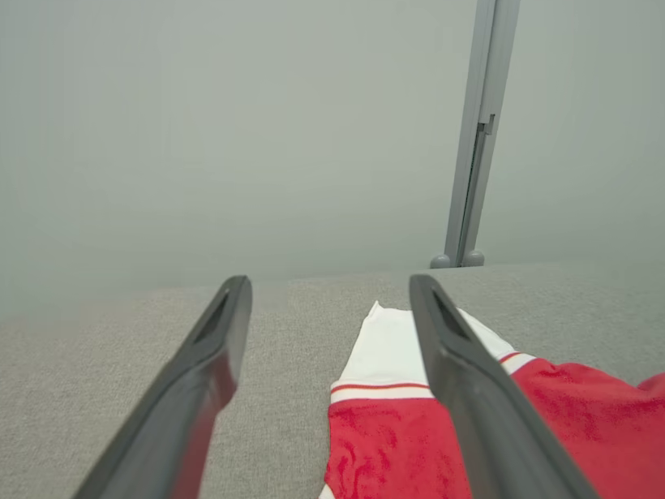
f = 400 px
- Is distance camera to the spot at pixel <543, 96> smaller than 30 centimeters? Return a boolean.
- False
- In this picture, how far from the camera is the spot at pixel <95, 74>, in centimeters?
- Around 59.0 centimeters.
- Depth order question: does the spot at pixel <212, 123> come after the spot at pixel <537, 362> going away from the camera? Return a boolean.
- True
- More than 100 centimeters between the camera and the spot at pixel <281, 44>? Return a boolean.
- False
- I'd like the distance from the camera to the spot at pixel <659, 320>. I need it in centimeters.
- Around 36.0 centimeters.
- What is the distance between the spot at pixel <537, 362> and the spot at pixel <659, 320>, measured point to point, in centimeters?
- Around 18.3 centimeters.
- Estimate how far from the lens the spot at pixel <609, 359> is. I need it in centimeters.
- Around 30.8 centimeters.
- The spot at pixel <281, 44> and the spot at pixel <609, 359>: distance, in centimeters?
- Around 58.0 centimeters.
